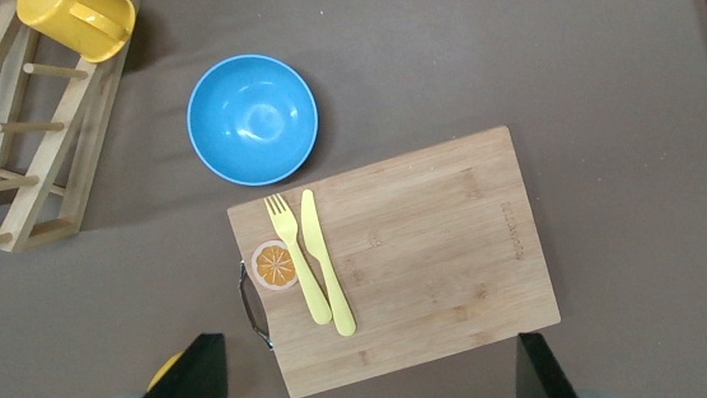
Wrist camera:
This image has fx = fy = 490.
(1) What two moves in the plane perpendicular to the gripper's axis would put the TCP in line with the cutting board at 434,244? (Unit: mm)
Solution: 44 mm to the right and 69 mm down
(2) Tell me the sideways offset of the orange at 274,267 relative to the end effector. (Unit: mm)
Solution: 136 mm to the left
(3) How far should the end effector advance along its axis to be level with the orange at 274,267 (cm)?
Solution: 38.1 cm
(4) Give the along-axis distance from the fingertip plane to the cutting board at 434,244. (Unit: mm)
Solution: 386 mm
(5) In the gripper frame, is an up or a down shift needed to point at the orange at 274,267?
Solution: down
